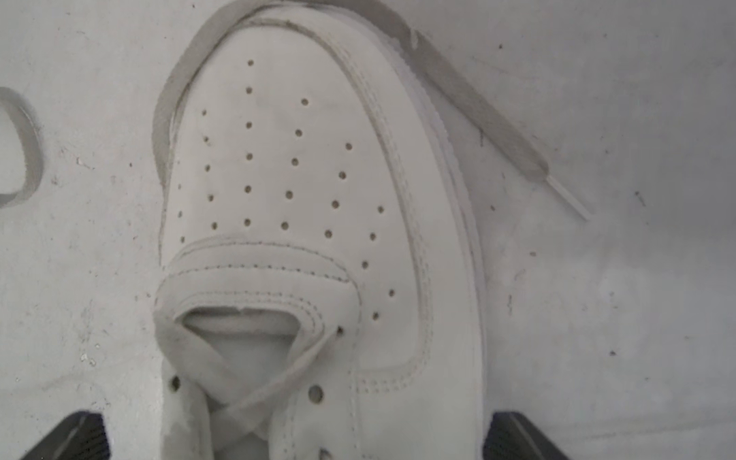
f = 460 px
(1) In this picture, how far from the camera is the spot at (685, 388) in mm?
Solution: About 165 millimetres
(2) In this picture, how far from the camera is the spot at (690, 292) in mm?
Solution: About 161 millimetres
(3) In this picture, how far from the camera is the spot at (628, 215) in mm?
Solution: About 160 millimetres
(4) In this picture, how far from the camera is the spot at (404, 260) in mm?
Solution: About 112 millimetres
